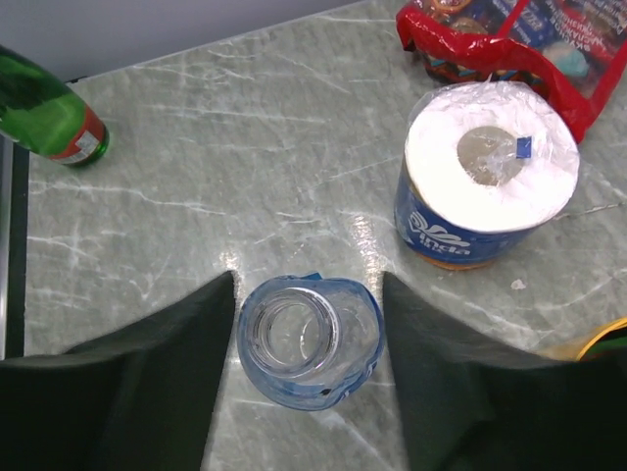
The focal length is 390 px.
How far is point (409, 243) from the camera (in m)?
0.322
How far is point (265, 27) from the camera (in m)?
0.426
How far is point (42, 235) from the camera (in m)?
0.378
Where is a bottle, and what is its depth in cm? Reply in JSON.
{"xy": [46, 118], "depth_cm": 33.0}
